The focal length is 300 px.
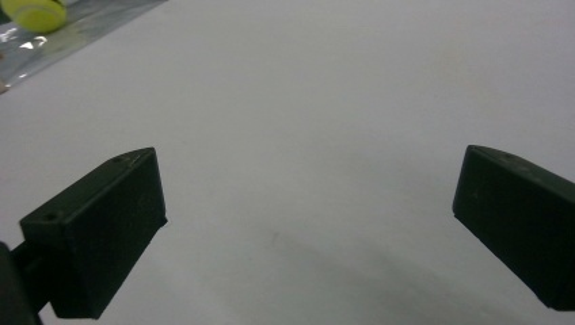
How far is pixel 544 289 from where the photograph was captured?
0.065 meters

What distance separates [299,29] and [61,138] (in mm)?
229

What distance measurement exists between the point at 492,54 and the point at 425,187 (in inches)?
5.05

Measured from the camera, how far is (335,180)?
0.155m

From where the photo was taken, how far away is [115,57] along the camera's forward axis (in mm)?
324

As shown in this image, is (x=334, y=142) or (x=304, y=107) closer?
(x=334, y=142)

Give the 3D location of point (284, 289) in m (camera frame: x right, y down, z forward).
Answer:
(-0.001, 0.053, 0.124)

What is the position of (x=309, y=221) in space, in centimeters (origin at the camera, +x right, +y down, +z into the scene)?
(1.1, 2.9, 14.3)

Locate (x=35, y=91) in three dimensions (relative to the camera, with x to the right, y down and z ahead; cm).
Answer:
(-25.9, -7.3, 30.1)

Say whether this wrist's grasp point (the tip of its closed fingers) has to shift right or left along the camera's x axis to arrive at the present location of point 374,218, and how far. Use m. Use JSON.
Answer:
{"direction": "right", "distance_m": 0.032}

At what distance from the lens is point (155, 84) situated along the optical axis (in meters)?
0.266

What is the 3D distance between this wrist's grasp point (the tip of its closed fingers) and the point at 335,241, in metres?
0.038

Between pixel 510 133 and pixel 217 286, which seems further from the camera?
pixel 510 133

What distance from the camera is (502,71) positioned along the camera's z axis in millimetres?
187

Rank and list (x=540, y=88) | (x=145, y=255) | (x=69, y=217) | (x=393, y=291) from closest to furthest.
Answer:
(x=69, y=217) < (x=393, y=291) < (x=145, y=255) < (x=540, y=88)

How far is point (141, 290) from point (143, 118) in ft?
0.466

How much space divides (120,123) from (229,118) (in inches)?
3.72

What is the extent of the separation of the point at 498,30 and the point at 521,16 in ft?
0.089

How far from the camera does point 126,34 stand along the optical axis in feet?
1.198

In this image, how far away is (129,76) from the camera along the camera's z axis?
0.939 ft

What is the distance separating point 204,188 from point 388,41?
18.8cm

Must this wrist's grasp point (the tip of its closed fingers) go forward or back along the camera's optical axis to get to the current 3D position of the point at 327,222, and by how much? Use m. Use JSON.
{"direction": "forward", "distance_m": 0.028}

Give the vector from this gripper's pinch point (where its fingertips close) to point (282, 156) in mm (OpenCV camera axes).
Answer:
(-11, -10, 63)

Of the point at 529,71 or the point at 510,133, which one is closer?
the point at 510,133

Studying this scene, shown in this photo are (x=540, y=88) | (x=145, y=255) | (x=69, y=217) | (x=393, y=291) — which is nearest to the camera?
(x=69, y=217)

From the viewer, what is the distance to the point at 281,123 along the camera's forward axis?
196 millimetres

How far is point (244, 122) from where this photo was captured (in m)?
0.204
